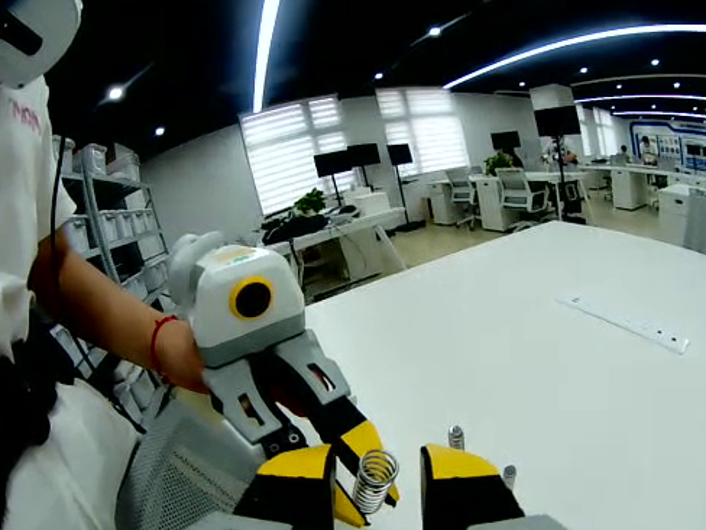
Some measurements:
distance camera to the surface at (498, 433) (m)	0.28
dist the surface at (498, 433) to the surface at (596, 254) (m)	0.70
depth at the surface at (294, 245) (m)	2.23
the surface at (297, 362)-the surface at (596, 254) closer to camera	surface at (297, 362)
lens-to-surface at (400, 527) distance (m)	0.21
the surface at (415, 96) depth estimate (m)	4.94
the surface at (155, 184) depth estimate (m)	3.97
